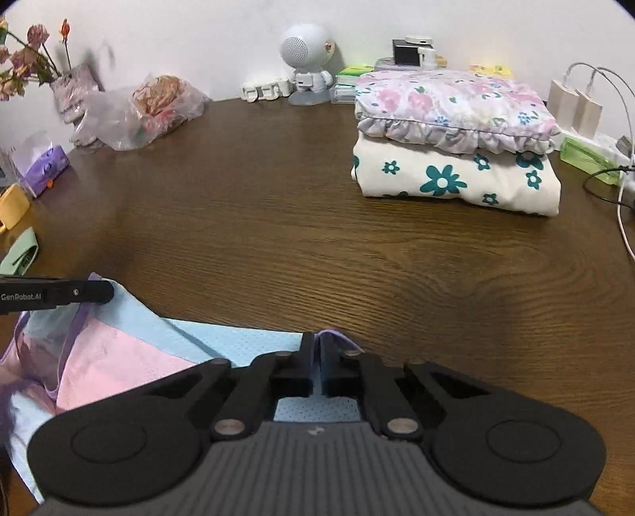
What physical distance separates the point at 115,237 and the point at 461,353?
34.2 centimetres

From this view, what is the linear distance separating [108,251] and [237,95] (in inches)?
15.93

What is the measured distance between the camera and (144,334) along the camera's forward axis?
0.183 meters

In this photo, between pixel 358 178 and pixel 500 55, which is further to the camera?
pixel 500 55

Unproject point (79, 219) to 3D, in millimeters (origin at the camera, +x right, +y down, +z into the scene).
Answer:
(-346, -72, 321)

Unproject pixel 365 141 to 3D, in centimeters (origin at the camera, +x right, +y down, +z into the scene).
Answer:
(3.7, -10.0, 21.5)

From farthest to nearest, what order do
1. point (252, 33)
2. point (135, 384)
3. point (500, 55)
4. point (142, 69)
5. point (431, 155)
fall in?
1. point (142, 69)
2. point (252, 33)
3. point (500, 55)
4. point (431, 155)
5. point (135, 384)

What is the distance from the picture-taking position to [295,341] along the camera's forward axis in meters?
0.173

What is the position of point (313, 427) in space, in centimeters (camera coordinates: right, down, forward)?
(-0.1, 3.2, 5.4)

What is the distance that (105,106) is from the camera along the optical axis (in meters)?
0.372

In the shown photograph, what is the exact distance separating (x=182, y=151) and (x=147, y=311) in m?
0.277

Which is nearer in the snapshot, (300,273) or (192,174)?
(300,273)

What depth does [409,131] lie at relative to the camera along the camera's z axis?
0.185 metres

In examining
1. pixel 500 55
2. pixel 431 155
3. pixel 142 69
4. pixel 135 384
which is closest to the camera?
pixel 135 384

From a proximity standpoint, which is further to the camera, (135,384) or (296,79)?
(296,79)

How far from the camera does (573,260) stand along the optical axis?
17.6cm

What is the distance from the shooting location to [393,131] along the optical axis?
0.626 ft

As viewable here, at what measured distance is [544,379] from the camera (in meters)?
0.131

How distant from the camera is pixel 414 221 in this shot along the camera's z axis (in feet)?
0.729

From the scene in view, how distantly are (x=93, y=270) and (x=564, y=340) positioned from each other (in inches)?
16.39

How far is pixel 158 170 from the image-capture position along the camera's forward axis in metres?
0.352

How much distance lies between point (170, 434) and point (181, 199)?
29.1 centimetres

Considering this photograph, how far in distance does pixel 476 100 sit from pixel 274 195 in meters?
0.190
